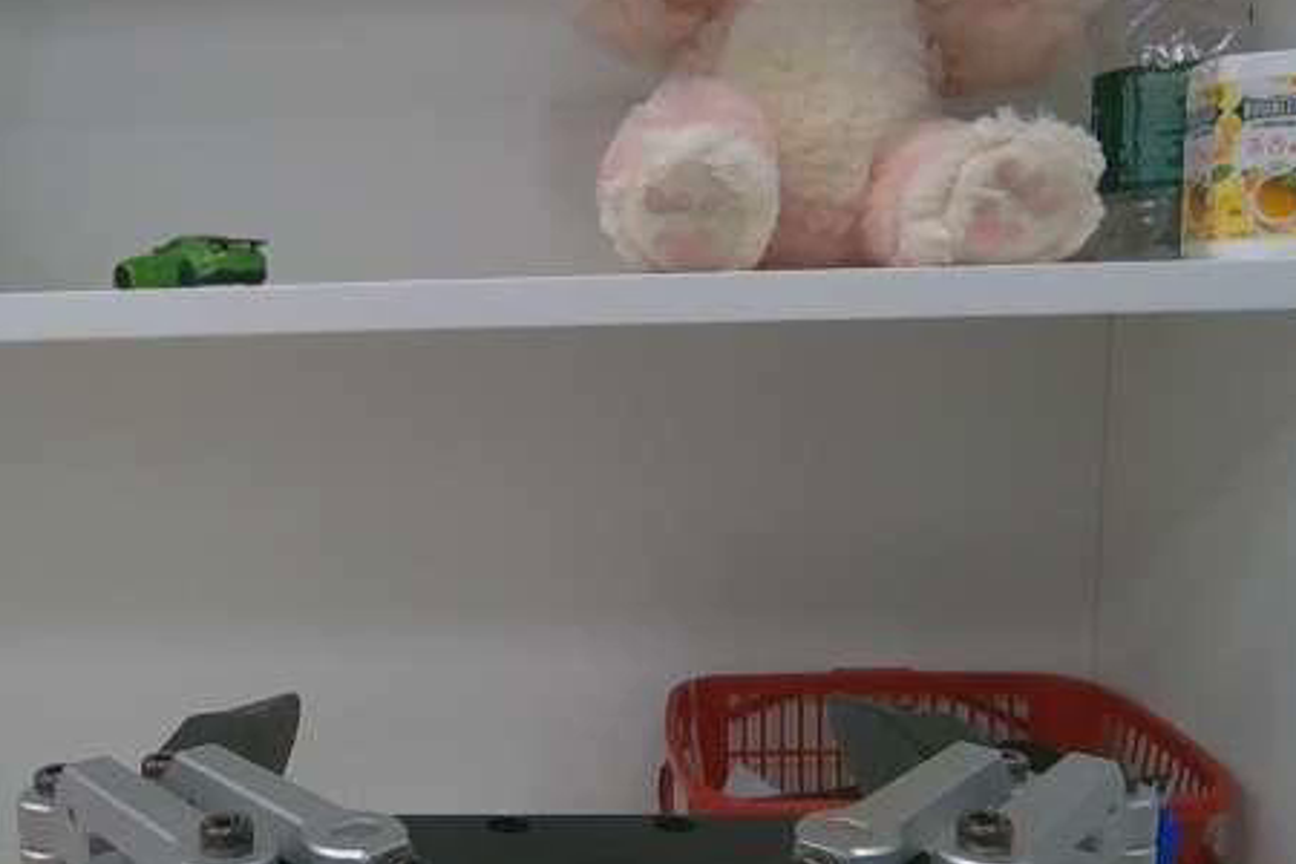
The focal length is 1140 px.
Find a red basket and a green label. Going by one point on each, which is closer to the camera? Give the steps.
Red basket: at (756, 721), depth ≈ 66.5 cm
Green label: at (1141, 108), depth ≈ 48.8 cm
Comparison: 48.8 < 66.5
Answer: green label
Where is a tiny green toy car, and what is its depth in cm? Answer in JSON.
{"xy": [194, 260], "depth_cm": 48.7}
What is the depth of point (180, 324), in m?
0.425
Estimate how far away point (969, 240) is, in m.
0.426
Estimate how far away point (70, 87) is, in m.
0.652
